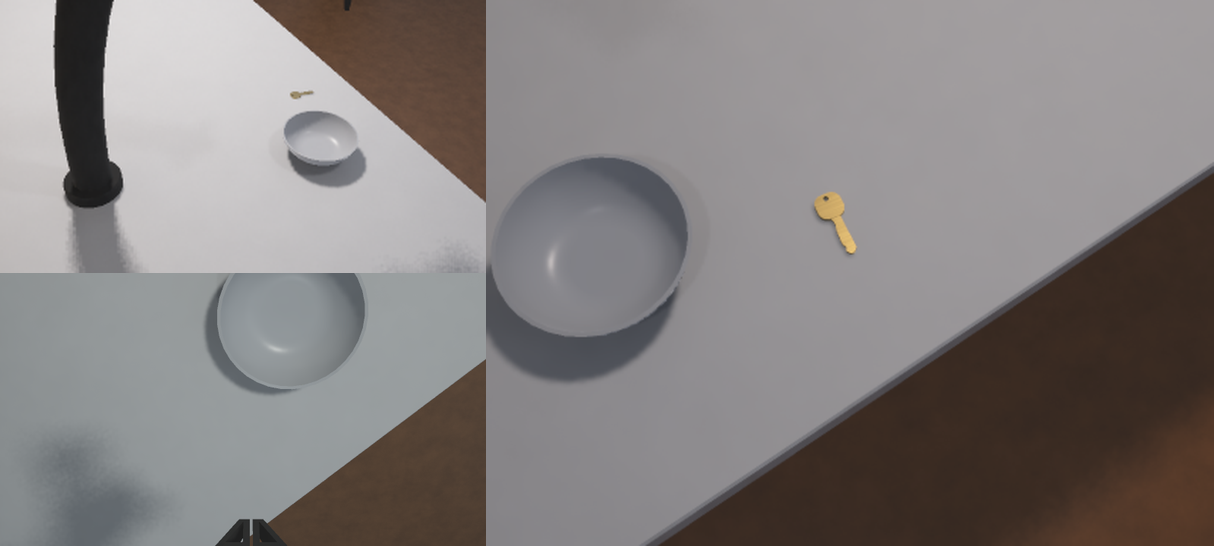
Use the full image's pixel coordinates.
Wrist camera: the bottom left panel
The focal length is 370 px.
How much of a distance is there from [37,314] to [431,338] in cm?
39.0

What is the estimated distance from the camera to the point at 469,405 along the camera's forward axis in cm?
121.7

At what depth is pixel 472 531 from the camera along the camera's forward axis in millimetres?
1453

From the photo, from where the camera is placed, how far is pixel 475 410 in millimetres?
1225

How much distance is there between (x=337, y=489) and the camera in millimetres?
1374

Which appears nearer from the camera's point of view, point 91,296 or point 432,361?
point 91,296

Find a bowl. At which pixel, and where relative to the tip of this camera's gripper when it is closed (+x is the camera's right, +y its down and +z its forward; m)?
[291, 325], offset (0.045, -0.117, 0.256)

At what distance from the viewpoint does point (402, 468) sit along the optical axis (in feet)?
4.36

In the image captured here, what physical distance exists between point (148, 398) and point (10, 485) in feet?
0.72

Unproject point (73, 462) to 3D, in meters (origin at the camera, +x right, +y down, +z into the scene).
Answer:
(-0.202, 0.064, 0.445)

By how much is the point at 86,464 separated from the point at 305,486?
26.4 centimetres

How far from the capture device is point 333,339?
35.9cm

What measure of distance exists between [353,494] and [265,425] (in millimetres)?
1079

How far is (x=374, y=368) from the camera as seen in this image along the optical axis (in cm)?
38.8

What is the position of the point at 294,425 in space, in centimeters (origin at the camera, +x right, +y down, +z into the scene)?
(5.8, 1.8, 41.9)

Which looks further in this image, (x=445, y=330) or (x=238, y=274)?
(x=445, y=330)

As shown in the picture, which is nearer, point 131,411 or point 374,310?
point 374,310

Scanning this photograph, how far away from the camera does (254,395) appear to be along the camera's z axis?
403 millimetres
